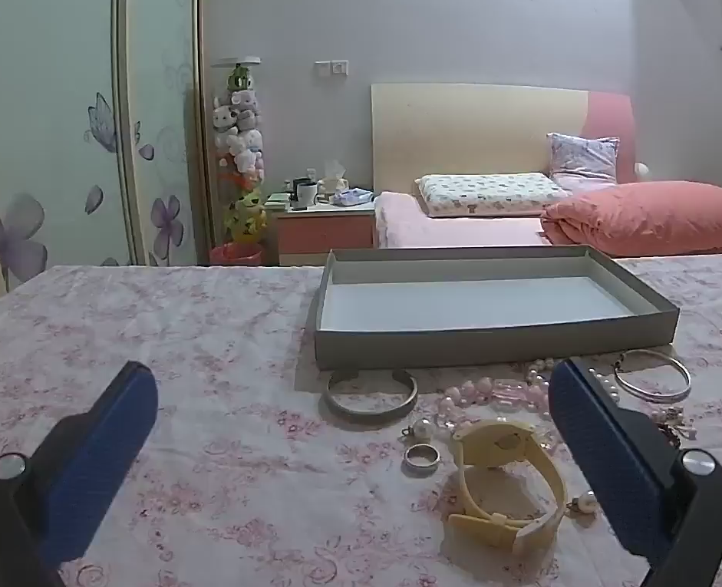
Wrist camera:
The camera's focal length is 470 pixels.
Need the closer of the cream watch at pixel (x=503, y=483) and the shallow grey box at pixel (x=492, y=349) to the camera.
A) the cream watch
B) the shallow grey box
A
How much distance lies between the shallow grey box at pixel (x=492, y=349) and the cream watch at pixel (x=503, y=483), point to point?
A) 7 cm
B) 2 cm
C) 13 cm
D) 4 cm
C
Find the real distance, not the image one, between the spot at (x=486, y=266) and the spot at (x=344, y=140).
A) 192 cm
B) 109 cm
A
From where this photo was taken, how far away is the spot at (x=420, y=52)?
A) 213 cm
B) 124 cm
A
